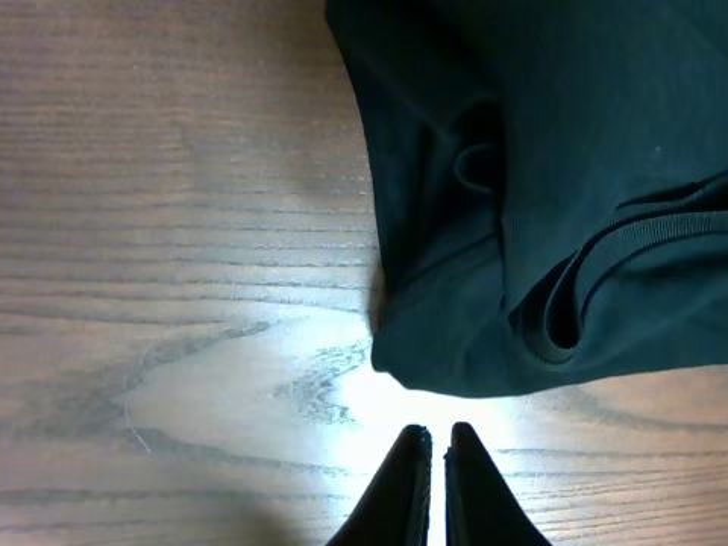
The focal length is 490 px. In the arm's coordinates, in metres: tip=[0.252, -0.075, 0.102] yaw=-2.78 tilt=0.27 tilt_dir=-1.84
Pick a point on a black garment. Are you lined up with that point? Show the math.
Black garment: at (639, 152)
Spot straight below the gripper: (387, 312)
Gap right in the image ≈ 0.082 m
Gap up in the image ≈ 0.057 m
Image right, in the arm's axes = (cos(yaw), sin(yaw)) = (cos(-2.78), sin(-2.78)) = (-0.935, -0.354)
Image up, in the arm's axes = (-sin(yaw), cos(yaw)) = (0.354, -0.935)
Move = gap right · image right + gap up · image up = 0.082 · (-0.935, -0.354) + 0.057 · (0.354, -0.935) = (-0.056, -0.082) m
Goal = tip + move = (0.252, -0.075) + (-0.056, -0.082) = (0.196, -0.157) m
Distance to move = √((-0.056)² + (-0.082)²) = 0.099 m
Lined up (within 0.02 m)? 0.099 ≥ 0.02, so no
